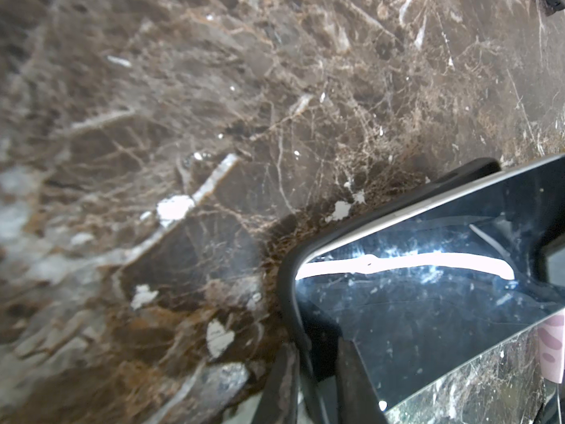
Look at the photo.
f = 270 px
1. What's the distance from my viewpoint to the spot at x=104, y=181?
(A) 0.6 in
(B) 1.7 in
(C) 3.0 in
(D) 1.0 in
C
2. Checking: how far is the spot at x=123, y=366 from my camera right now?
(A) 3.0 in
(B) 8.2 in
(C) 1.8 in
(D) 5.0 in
A
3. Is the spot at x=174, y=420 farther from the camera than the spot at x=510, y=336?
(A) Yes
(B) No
B
